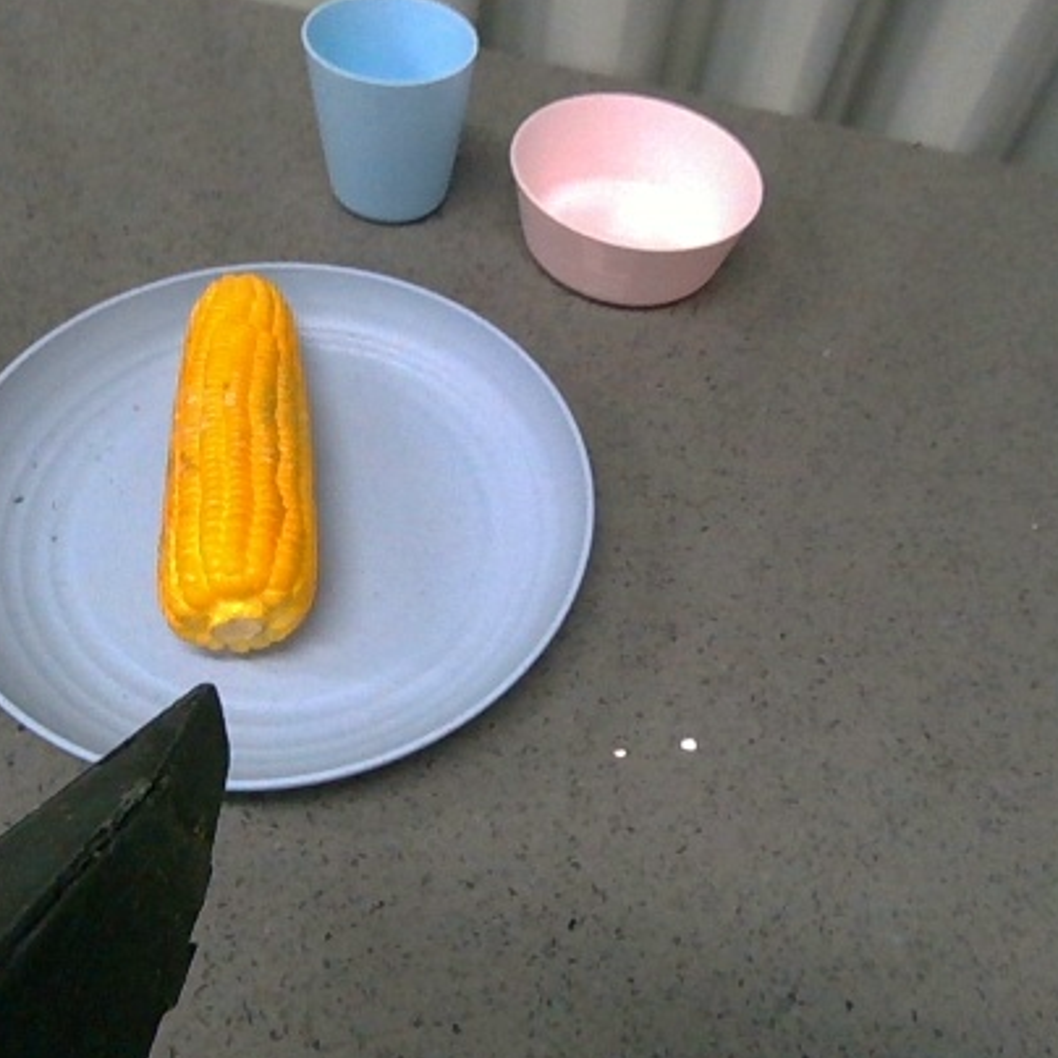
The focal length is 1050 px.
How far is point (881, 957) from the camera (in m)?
0.316
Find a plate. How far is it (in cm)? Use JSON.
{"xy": [454, 464], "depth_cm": 40.7}
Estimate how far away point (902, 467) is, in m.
0.448
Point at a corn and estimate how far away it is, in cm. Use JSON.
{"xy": [239, 532], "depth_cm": 32.4}
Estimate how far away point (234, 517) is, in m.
0.327
